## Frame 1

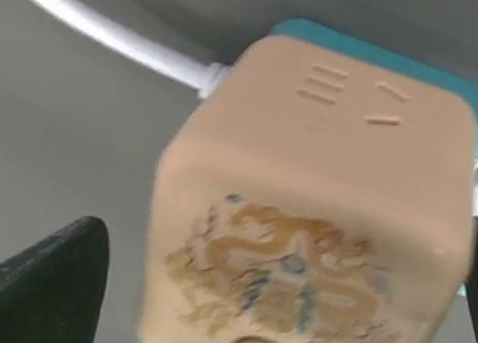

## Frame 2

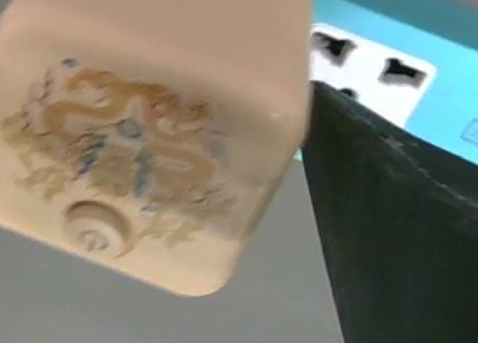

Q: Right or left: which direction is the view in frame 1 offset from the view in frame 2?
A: left
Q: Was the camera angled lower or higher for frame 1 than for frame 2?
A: higher
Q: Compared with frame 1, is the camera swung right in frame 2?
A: yes
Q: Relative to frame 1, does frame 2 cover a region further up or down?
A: down
